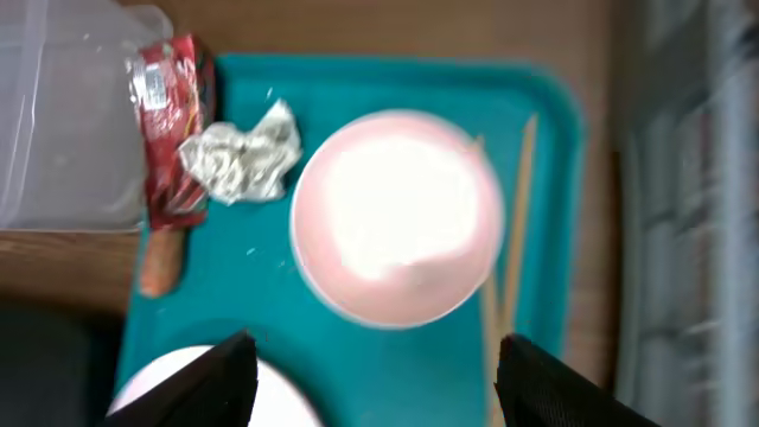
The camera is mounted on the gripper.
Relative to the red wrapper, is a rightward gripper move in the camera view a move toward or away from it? away from
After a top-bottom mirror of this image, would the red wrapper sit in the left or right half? left
